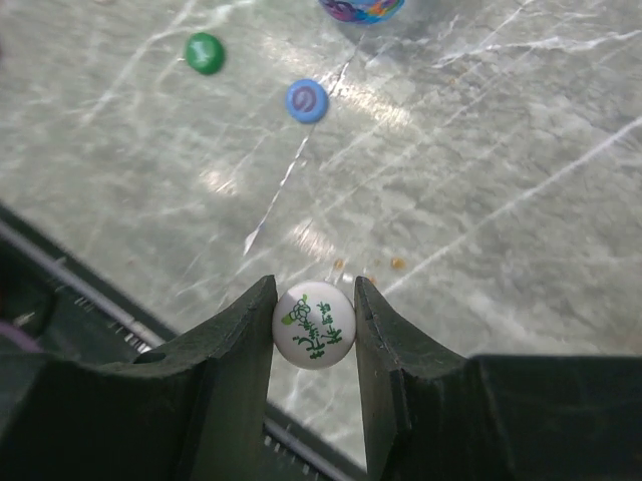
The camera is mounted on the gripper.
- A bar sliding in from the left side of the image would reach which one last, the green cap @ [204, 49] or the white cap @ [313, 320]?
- the white cap
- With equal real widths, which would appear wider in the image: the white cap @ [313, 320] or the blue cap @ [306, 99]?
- the white cap
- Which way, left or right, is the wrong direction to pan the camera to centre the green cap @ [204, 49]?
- right
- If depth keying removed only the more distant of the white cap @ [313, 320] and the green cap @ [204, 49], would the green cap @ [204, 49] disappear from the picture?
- yes
